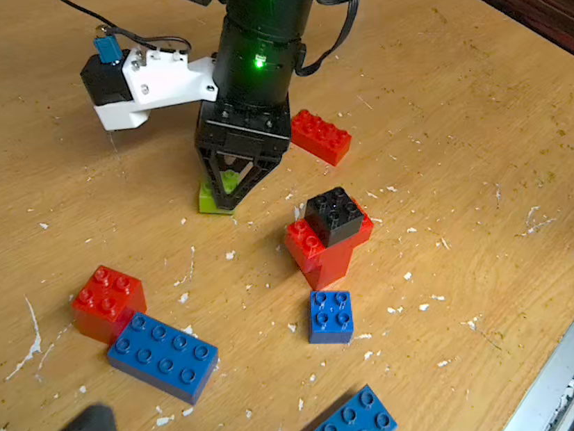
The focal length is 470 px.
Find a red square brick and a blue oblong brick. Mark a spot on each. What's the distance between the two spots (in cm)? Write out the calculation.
Red square brick: at (108, 299), depth ~ 30.6 cm
Blue oblong brick: at (162, 354), depth ~ 30.7 cm
Gap in the image plane ~ 4.9 cm
Depth gap = 30.7 - 30.6 = 0.1 cm
Distance = sqrt(gap in the image plane**2 + depth gap**2) = sqrt(4.9**2 + 0.1**2) = 4.9 cm
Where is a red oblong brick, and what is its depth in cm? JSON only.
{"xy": [321, 134], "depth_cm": 48.0}
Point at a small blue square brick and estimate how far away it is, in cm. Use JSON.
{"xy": [330, 316], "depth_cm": 34.9}
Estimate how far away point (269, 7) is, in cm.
29.7
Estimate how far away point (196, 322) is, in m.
0.35
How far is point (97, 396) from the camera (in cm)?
30.1
